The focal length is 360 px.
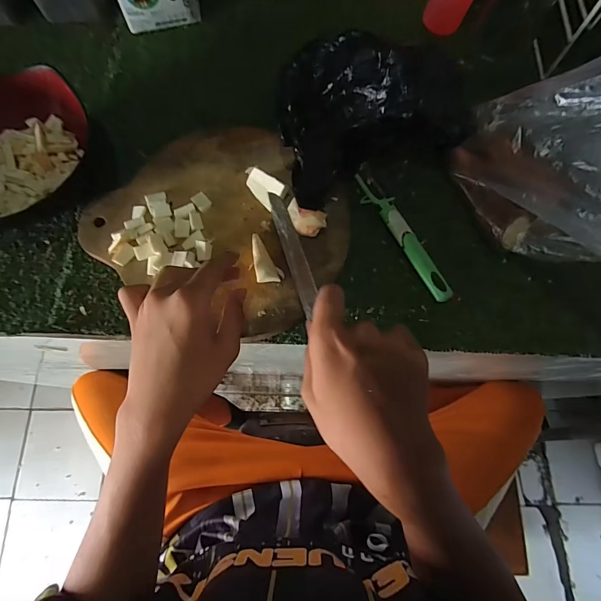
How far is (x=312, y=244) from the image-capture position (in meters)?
0.362

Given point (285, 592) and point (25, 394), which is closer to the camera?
point (285, 592)

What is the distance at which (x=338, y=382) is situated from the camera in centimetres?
22.5

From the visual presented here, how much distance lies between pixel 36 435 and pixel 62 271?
1293 mm

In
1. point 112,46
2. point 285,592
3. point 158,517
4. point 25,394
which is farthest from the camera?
point 25,394

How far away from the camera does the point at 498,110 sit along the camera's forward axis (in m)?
0.350

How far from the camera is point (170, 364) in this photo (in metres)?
0.242

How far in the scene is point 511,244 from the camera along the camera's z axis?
367 mm

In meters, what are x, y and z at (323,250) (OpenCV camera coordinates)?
(0.022, -0.049, 0.361)

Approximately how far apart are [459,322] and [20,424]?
5.062 feet

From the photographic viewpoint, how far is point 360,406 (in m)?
0.217

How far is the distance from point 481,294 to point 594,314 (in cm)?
11.1

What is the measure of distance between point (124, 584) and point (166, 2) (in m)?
0.613

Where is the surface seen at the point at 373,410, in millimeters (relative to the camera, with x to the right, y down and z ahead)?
(44, 66, 216)

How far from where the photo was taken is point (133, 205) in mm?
369

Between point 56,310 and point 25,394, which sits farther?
point 25,394

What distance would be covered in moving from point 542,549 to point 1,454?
1.887 m

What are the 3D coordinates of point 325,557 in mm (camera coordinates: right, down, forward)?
(20, 210, 285)

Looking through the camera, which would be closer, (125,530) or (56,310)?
(125,530)

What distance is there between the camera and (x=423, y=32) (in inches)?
19.47

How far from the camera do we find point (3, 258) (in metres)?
0.367

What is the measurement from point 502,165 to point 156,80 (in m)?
0.420

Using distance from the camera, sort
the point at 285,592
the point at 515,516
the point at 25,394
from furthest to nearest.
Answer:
the point at 25,394, the point at 515,516, the point at 285,592
